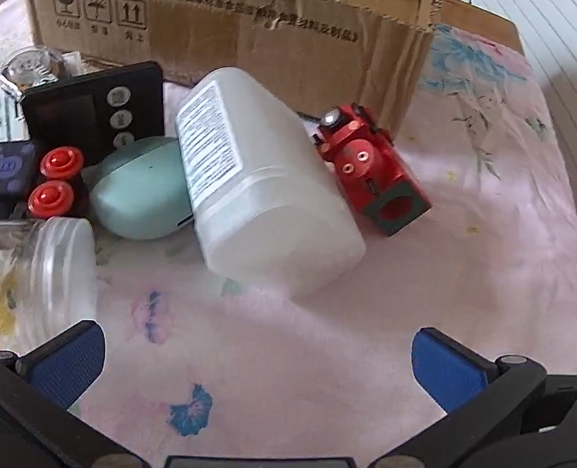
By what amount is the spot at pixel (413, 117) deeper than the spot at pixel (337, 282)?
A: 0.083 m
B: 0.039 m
A
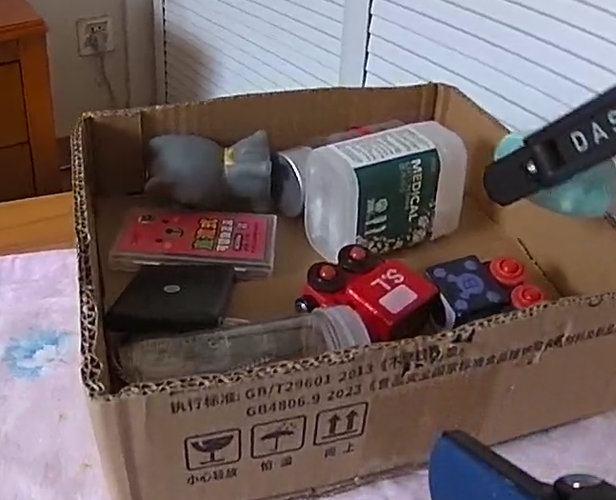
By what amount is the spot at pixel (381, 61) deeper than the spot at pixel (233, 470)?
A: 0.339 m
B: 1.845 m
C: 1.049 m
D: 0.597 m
D
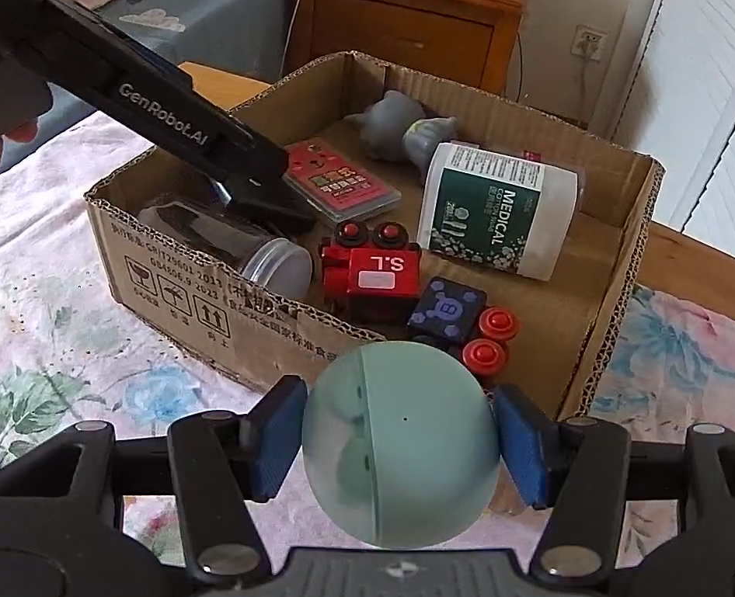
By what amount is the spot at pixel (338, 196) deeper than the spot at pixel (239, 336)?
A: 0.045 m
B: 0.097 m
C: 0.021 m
B
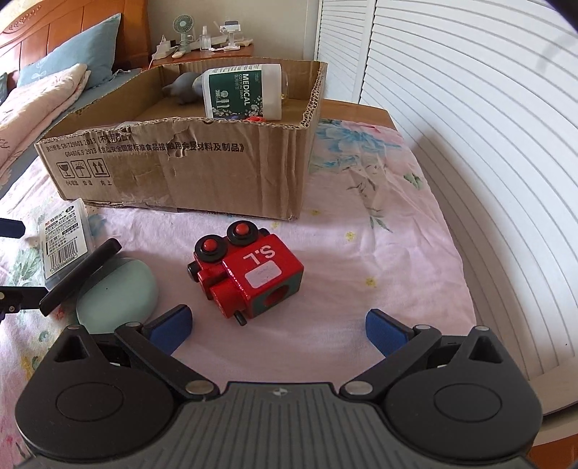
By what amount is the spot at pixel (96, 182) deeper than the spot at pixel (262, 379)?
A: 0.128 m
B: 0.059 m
B
